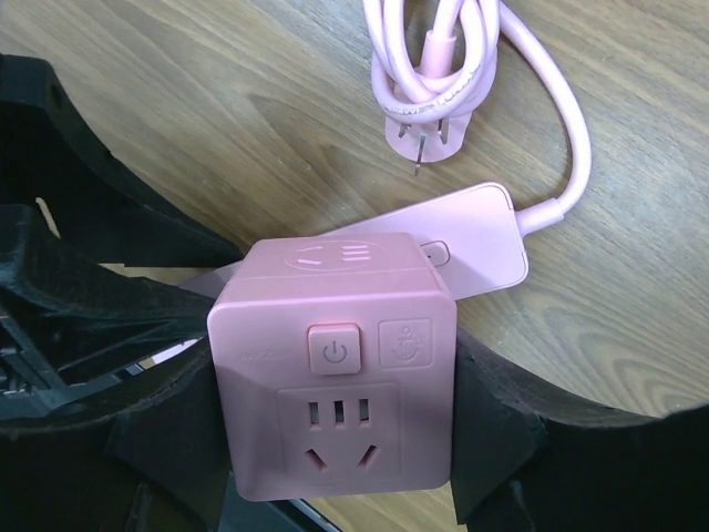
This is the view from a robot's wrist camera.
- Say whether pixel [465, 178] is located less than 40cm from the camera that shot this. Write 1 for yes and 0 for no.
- 1
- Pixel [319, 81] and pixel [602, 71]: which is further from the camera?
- pixel [319, 81]
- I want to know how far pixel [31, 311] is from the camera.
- 13.0cm
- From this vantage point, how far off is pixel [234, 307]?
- 10.1cm
